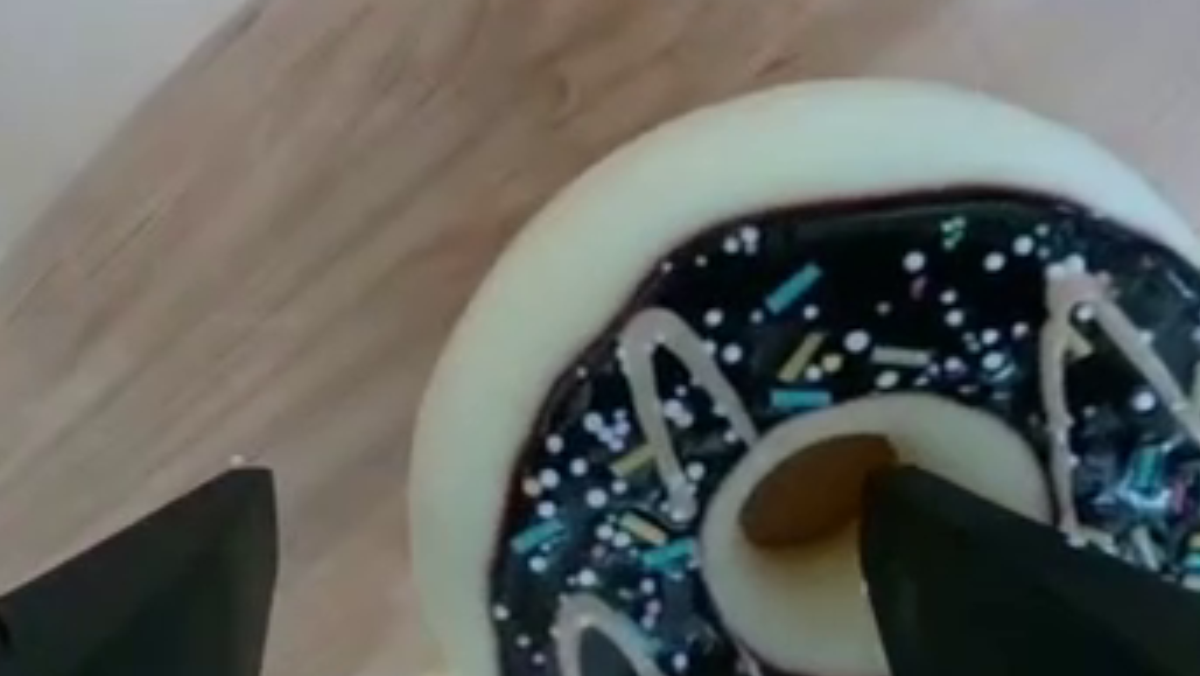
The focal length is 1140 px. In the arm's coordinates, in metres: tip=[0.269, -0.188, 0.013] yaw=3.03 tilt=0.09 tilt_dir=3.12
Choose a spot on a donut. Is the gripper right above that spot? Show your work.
Donut: pixel (855, 527)
Going straight down, the gripper lands at: (582, 523)
Offset right in the picture ≈ 0.025 m
Offset up in the picture ≈ 0.000 m
Picture right, in the arm's axes = (cos(yaw), sin(yaw)) = (cos(3.03), sin(3.03)) = (-0.994, 0.111)
Picture up, in the arm's axes = (-sin(yaw), cos(yaw)) = (-0.111, -0.994)
Move = offset right × picture right + offset up × picture up = 0.025 × (-0.994, 0.111) + 0.000 × (-0.111, -0.994) = (-0.025, 0.003) m
Goal = tip + move = (0.269, -0.188) + (-0.025, 0.003) = (0.244, -0.185) m
Distance to move = √((-0.025)² + 0.003²) = 0.025 m
Lined up (within 0.02 m)? 0.025 ≥ 0.02, so no
